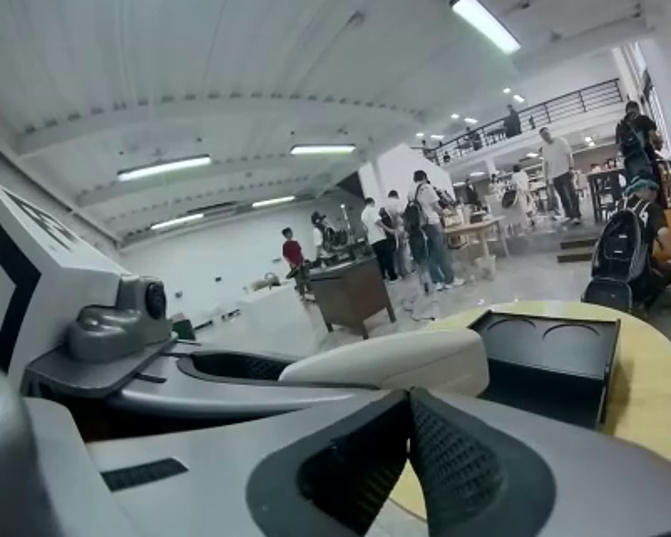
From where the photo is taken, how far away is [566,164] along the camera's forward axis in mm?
2680

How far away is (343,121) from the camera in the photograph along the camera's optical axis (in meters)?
3.86

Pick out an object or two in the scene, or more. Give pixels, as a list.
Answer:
- remote [389, 363]

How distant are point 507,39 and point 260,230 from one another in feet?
19.59

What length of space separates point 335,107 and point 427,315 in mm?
3082

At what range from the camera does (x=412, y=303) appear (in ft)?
9.91

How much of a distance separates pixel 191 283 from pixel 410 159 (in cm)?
579.9

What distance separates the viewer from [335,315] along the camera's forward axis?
287.2 centimetres

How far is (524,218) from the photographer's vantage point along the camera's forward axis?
11.889 ft

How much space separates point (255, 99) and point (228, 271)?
13.892 ft

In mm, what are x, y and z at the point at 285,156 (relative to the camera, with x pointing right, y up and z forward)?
(-1051, 2172, 4884)

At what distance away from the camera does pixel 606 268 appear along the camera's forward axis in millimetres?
961

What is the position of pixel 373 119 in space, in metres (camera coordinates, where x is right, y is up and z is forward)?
(0.518, 2.416, 3.745)

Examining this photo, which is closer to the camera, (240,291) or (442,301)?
(442,301)

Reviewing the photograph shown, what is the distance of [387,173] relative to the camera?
5.14 m

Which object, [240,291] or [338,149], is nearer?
[338,149]

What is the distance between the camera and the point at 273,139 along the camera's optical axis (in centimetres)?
405.1

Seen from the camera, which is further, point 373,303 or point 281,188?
point 281,188
